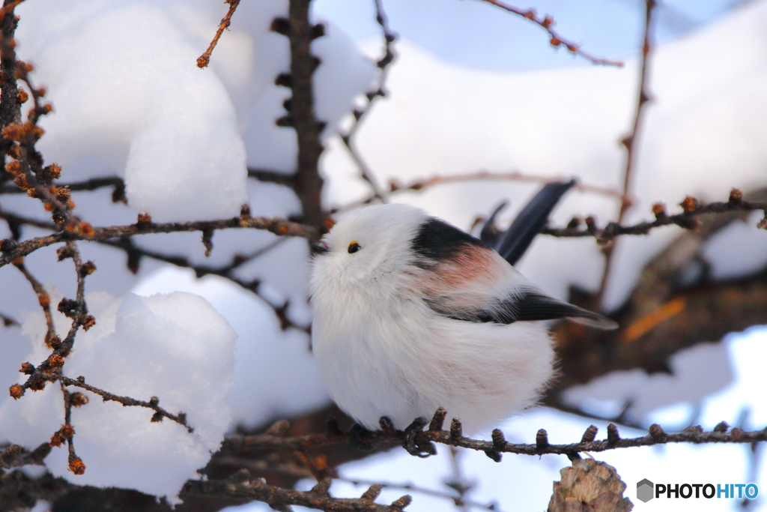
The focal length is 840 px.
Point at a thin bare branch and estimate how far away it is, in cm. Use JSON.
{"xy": [479, 178], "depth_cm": 26.1}
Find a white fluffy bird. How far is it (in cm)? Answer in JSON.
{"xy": [428, 321], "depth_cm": 20.4}
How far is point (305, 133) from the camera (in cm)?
23.9
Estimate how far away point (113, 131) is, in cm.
20.0
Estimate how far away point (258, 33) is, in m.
0.228
